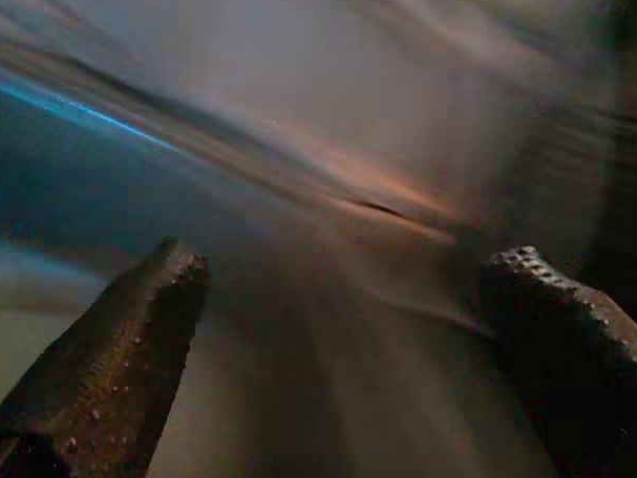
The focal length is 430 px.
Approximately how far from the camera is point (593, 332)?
0.069m

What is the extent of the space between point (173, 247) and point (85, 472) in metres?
0.042

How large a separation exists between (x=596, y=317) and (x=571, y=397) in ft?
0.046

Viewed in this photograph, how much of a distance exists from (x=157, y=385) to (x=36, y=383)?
0.020m

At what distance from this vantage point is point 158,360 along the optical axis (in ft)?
0.235

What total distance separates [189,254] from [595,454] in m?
0.077

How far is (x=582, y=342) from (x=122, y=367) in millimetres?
73

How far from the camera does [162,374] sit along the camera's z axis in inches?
2.86

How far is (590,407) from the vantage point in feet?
0.220

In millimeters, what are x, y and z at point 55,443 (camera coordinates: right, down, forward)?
(-32, 25, 51)

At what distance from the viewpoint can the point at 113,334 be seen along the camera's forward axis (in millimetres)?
60

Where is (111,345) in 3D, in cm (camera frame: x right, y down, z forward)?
(-2.9, 1.5, 5.9)

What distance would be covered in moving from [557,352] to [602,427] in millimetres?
13

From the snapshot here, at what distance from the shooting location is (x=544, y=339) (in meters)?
0.077

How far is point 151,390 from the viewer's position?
0.226ft

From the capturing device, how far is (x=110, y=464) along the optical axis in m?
0.058

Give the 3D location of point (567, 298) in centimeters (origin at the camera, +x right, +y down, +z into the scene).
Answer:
(4.4, 1.1, 7.5)

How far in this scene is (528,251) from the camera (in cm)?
8.5
